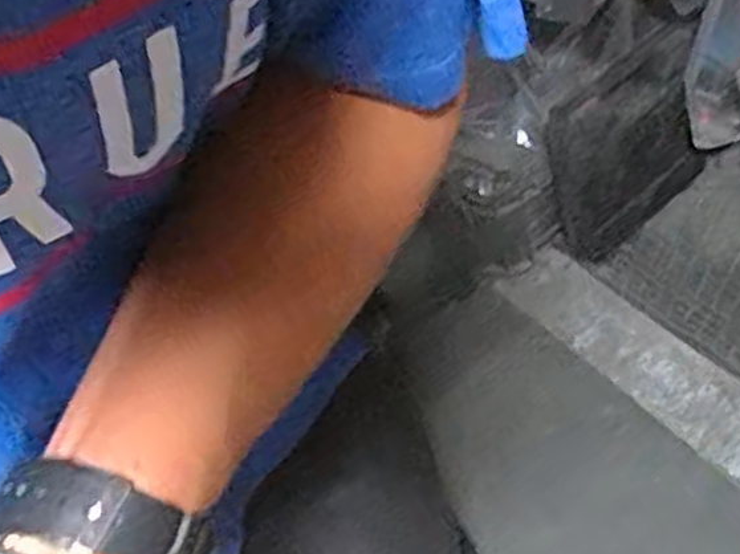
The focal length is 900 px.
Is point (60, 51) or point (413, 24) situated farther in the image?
point (413, 24)

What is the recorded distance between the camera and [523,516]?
4.096 feet

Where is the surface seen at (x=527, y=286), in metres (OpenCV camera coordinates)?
(0.254, 0.017, 1.414)

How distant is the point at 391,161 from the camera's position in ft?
1.094

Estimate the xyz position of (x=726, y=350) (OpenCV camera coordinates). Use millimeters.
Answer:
(550, 114, 1322)

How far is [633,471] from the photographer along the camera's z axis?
4.031 feet

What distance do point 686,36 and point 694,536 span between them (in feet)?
2.337

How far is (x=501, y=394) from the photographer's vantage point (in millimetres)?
1344

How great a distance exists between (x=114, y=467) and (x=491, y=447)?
1095 millimetres

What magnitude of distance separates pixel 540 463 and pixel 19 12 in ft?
3.845

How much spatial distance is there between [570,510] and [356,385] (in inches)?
27.35

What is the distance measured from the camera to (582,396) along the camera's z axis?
1311 mm

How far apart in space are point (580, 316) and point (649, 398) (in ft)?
0.575

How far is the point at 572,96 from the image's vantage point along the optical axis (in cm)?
136.3

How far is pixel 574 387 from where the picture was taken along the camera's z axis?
4.343ft

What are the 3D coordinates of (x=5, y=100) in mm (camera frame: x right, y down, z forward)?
(-75, -37, 206)

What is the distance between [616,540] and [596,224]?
0.492 m

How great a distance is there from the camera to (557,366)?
134.5cm

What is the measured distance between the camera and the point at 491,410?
1.339 meters
